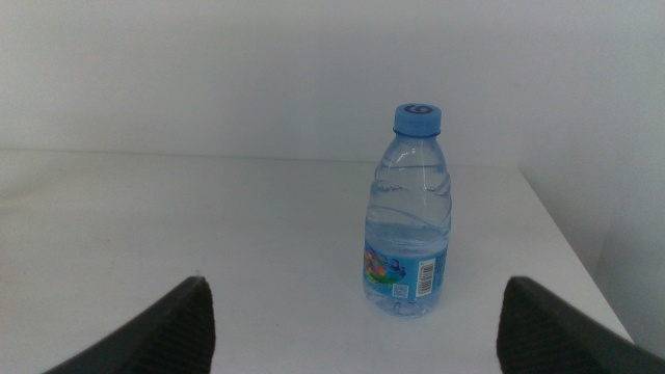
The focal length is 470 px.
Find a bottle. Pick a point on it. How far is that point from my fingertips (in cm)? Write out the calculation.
Where the fingertips would meet: pixel (358, 312), depth ≈ 11.9 cm
Bottle: pixel (407, 218), depth ≈ 34.3 cm
Ahead = object depth - fingertip depth = 34.3 - 11.9 = 22.4 cm
Right of the fingertips ≈ 4.9 cm
Down from the fingertips ≈ -0.9 cm
Distance = sqrt(ahead^2 + right^2 + down^2) = sqrt(22.4^2 + 4.9^2 + (-0.9)^2) = 22.9 cm
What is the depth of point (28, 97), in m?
0.641
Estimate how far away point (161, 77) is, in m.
0.614
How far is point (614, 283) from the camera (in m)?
0.631
